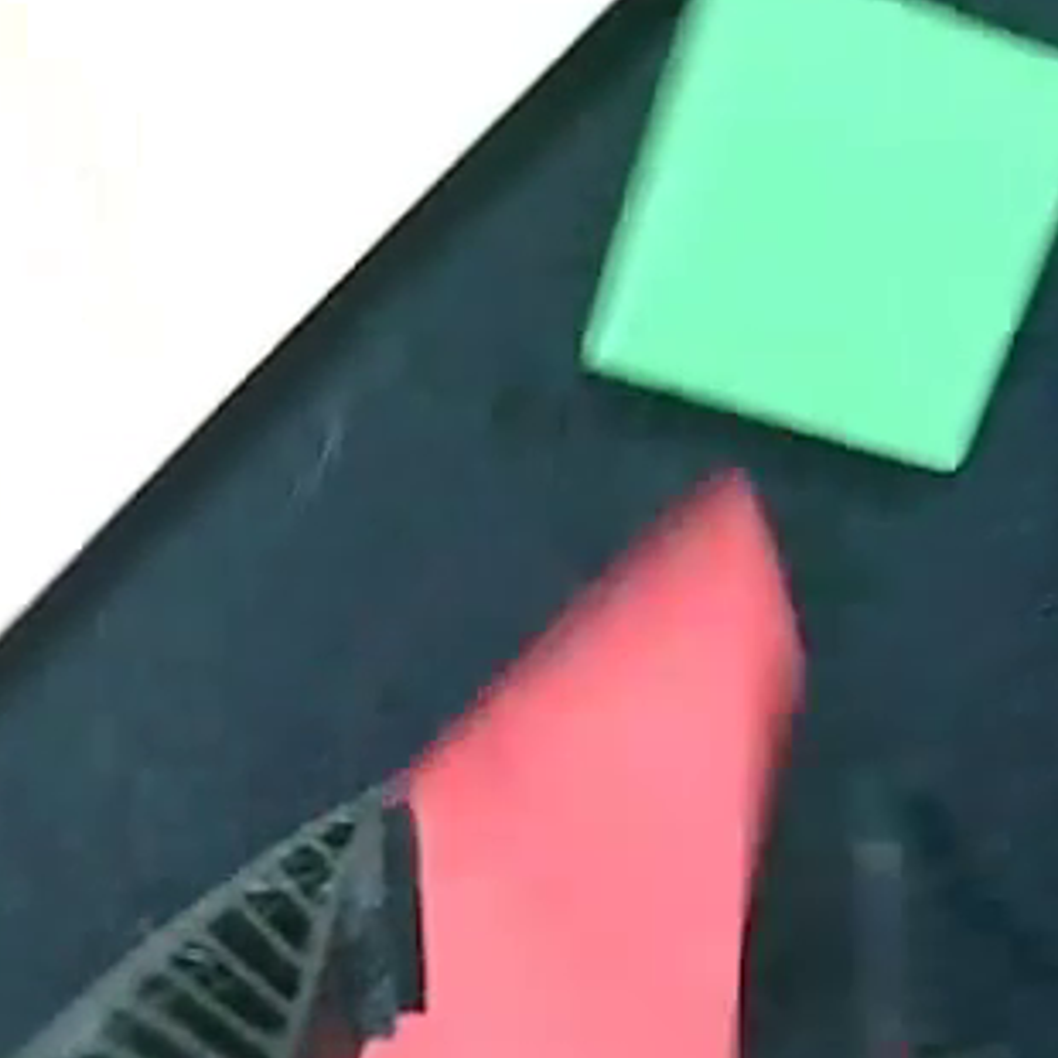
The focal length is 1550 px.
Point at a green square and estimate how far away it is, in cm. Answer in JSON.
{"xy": [858, 172], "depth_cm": 13.3}
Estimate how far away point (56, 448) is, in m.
0.14
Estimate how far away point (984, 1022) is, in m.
0.10
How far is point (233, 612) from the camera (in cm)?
14.7
